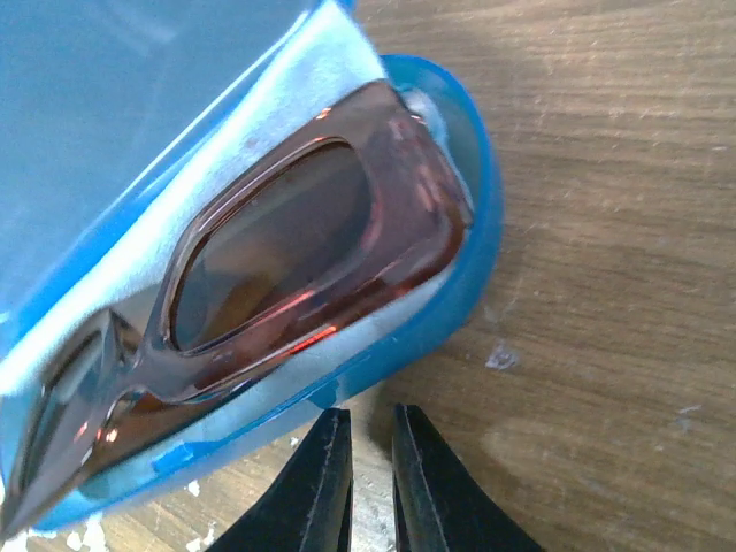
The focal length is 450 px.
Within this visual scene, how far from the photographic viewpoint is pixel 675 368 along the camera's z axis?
0.250ft

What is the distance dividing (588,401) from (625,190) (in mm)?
39

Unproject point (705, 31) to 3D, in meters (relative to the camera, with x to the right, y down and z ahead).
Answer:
(0.058, -0.043, 0.077)

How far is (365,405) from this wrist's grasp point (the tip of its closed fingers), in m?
0.008

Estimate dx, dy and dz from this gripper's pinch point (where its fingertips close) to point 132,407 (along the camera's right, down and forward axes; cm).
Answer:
(-5.2, -0.5, 0.1)

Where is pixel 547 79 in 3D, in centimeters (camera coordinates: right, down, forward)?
(3.6, -3.9, 8.9)

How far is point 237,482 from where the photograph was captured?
11.9cm

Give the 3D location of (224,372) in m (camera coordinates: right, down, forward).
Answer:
(-0.029, 0.019, 0.090)

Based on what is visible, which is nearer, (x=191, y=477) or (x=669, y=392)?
(x=669, y=392)

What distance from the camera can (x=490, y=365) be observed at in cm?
9.1

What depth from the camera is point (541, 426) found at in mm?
85

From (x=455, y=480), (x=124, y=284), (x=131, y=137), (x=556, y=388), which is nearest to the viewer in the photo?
(x=455, y=480)

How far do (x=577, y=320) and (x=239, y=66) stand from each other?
0.368ft

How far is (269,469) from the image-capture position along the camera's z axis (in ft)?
0.376

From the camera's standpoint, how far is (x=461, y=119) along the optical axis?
0.312 feet

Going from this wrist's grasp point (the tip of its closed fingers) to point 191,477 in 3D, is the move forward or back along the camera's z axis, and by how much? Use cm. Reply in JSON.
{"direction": "forward", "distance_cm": 3.0}

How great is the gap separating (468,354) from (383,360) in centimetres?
1.8

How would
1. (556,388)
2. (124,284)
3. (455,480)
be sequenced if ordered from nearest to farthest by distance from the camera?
(455,480) → (556,388) → (124,284)

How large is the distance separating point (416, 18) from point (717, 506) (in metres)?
0.112

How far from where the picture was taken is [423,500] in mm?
65

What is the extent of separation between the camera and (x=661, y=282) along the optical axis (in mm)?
78

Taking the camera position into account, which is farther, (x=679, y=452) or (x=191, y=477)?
(x=191, y=477)

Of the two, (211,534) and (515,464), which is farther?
(211,534)

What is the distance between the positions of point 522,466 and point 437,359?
0.026m

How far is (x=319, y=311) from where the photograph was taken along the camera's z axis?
3.19 inches

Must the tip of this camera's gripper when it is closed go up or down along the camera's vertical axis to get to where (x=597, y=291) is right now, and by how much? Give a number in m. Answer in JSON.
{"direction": "up", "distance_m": 0.030}

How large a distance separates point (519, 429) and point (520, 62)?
0.243 feet
